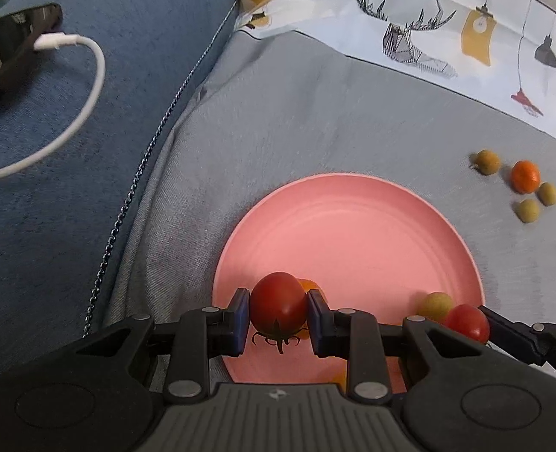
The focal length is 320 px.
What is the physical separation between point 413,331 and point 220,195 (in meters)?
0.182

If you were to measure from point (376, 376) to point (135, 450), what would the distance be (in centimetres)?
5.3

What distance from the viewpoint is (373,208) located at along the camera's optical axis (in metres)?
0.249

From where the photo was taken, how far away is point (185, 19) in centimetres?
24.0

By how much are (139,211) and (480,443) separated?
0.754ft

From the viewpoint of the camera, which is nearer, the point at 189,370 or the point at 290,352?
the point at 189,370

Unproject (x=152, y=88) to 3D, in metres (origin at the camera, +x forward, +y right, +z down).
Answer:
(0.212, -0.096, -0.104)

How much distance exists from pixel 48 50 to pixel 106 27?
58 mm

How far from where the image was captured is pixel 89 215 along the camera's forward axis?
0.527 feet

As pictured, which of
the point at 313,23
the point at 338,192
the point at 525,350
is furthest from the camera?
the point at 313,23

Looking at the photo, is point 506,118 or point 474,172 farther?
point 506,118

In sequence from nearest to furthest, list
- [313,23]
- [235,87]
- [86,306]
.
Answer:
[86,306]
[235,87]
[313,23]

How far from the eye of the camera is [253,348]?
19.3cm

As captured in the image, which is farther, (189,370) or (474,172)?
(474,172)

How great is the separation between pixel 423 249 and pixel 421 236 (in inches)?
0.42

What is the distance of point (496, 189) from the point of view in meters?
0.297

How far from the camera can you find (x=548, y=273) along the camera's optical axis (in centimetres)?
24.8

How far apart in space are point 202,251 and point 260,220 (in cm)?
4.6

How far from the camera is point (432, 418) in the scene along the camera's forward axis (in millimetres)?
48

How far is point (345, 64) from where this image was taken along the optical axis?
0.365 meters

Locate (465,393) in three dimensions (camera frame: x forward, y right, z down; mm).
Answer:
(53, 41, 37)

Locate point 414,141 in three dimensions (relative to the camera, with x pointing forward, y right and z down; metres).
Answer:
(0.317, 0.149, -0.092)

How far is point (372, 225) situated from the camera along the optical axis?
0.245 meters
